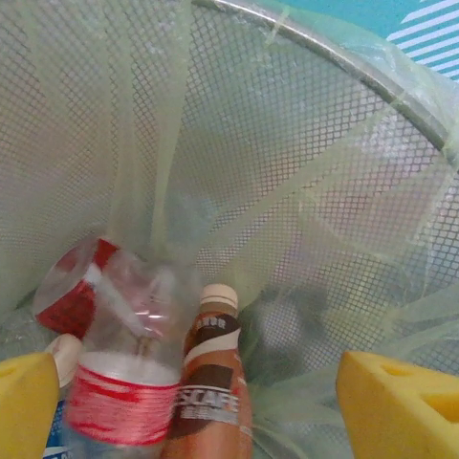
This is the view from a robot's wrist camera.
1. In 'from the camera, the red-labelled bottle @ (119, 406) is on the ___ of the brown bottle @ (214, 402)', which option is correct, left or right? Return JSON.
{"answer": "left"}
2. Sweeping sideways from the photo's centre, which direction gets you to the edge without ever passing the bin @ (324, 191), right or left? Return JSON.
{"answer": "left"}
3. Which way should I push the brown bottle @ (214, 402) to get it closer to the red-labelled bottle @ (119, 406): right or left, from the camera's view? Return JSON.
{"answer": "left"}
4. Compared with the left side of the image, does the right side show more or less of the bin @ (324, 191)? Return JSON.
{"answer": "more"}
